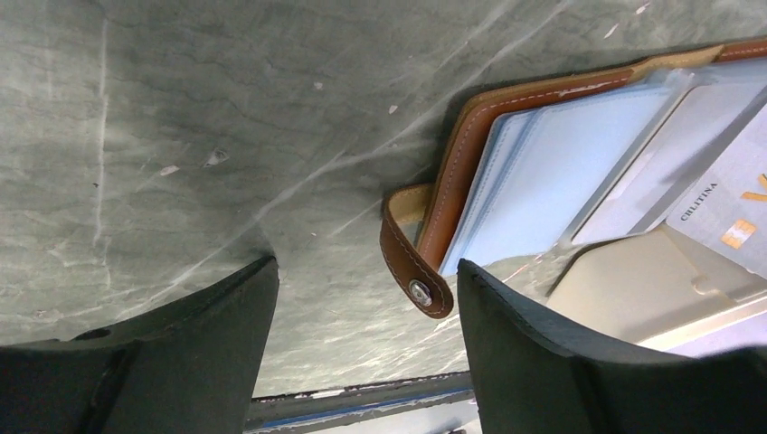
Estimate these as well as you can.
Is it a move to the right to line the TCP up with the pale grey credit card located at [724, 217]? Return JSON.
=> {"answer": true}
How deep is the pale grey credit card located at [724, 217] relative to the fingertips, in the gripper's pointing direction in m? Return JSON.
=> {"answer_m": 0.030}
